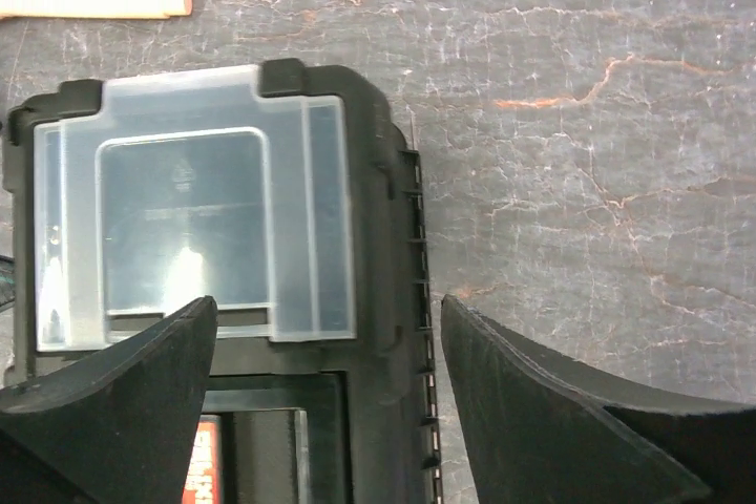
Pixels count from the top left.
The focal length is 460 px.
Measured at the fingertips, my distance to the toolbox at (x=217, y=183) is eighty-one millimetres.
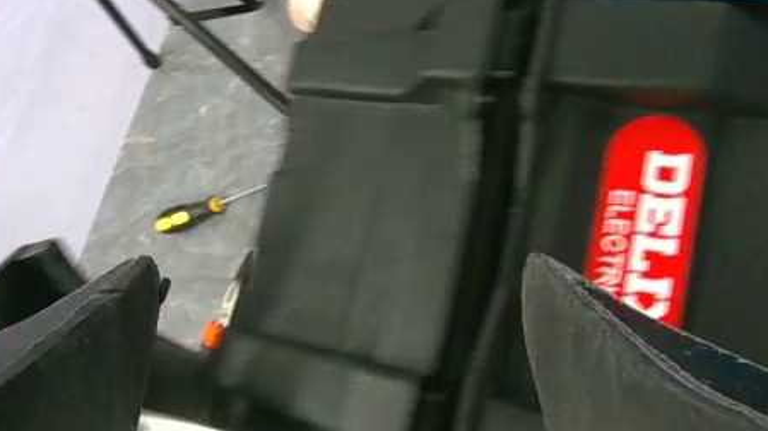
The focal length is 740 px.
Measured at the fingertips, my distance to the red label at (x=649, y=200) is one hundred two millimetres.
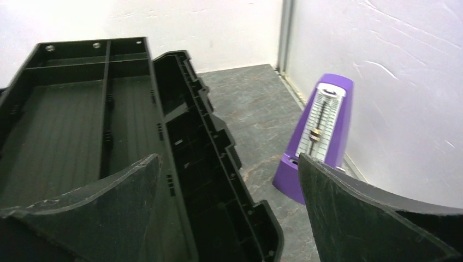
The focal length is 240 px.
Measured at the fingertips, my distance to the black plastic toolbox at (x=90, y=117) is two hundred one millimetres.
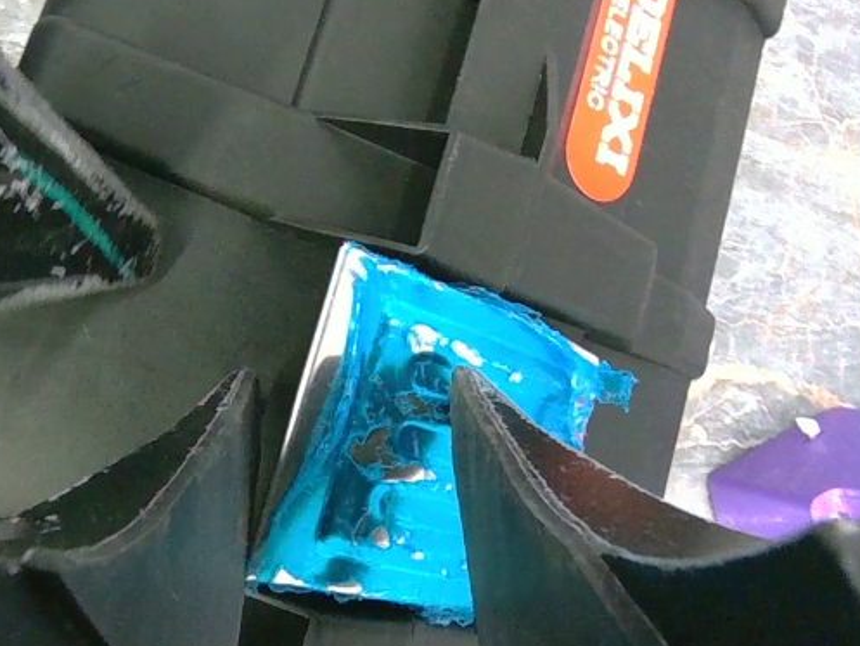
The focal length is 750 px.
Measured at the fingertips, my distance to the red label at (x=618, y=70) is one hundred thirteen millimetres.
